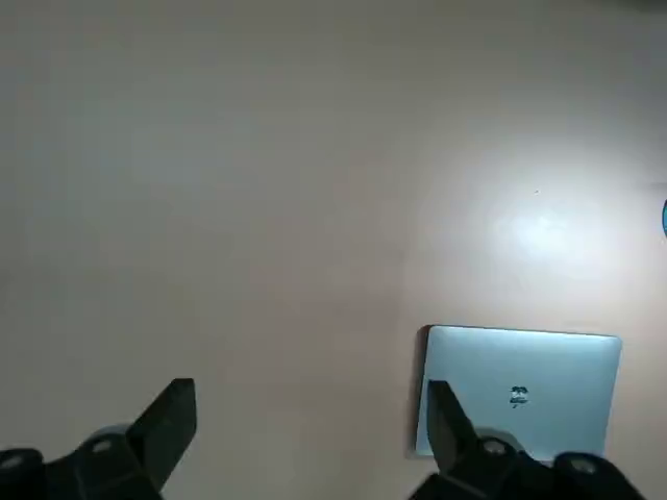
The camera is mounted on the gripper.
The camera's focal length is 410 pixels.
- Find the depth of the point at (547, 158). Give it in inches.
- The depth is 22.9 inches.
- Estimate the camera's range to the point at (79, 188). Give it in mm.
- 560 millimeters from the camera.
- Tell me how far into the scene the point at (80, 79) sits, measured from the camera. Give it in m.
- I'd say 0.543 meters.
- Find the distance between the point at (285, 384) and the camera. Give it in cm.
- Maybe 60.8 centimeters.
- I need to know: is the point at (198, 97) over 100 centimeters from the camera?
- nope
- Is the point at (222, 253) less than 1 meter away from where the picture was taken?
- yep
